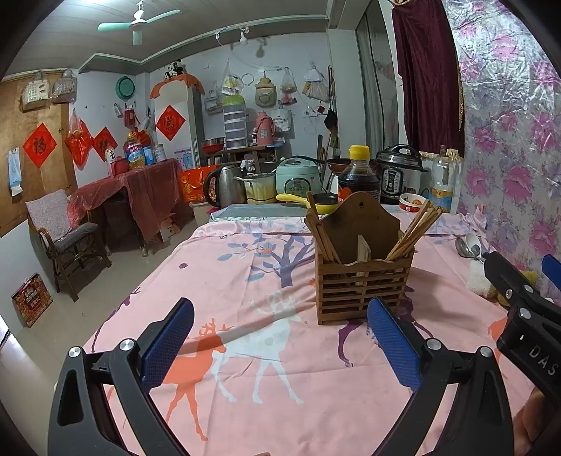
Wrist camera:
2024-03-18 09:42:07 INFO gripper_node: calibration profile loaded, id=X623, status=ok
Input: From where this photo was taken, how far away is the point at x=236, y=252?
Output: 22.2 inches.
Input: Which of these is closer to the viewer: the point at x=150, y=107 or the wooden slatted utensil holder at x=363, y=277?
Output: The wooden slatted utensil holder at x=363, y=277.
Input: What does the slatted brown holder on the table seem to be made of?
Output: Wood or bamboo
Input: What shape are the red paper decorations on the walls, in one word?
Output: Diamond
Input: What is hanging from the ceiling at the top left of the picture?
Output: It is a ceiling fan with pale green blades.
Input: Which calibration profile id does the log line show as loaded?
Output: The loaded calibration profile id is X623.
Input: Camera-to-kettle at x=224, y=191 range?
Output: 40.9 inches.
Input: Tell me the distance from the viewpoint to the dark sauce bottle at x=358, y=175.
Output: 12.5 inches.
